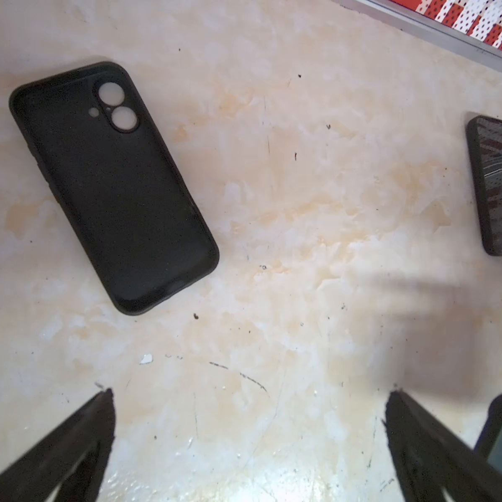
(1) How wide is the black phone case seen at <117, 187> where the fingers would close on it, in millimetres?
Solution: 75 mm
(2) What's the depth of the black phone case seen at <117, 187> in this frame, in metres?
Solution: 0.19 m
